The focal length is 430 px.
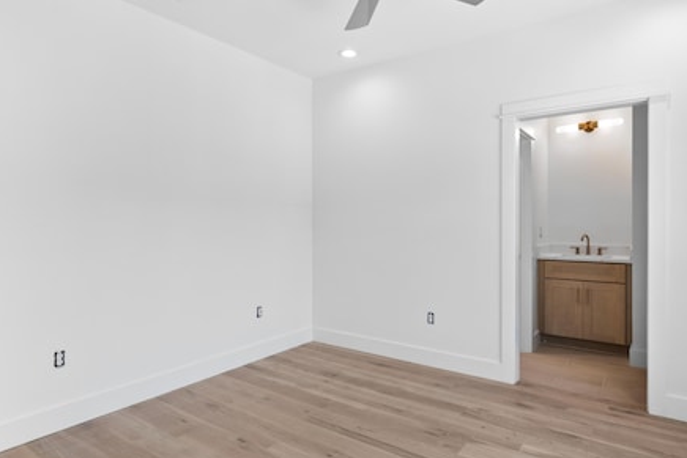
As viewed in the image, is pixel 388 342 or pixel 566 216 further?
pixel 566 216

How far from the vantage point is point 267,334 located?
4042mm

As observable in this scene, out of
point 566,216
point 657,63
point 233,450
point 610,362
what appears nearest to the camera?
point 233,450

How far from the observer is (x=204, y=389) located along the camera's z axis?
3.22 metres

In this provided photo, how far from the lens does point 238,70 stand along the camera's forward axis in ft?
12.4

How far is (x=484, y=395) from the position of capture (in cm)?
313

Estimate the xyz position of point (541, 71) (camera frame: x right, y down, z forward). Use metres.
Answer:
(1.50, -1.19, 3.28)

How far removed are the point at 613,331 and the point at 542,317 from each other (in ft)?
2.11

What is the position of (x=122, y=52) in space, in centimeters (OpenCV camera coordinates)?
(-154, -122, 294)

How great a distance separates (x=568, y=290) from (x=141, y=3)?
15.0ft

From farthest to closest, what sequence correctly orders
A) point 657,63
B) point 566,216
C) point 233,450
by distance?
1. point 566,216
2. point 657,63
3. point 233,450

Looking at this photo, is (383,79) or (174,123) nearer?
(174,123)

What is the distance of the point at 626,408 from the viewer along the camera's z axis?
2.92 m

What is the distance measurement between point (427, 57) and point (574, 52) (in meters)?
1.18

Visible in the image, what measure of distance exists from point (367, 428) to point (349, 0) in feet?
9.24

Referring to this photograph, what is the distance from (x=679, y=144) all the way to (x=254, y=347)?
11.7ft

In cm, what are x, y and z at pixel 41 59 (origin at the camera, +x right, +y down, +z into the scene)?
(-181, -102, 254)

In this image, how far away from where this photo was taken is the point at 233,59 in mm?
3733

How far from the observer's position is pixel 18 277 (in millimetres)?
2423

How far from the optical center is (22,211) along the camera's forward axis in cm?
245

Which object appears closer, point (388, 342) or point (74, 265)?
point (74, 265)

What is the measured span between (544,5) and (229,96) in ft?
8.27

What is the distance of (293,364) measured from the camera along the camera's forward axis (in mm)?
3794
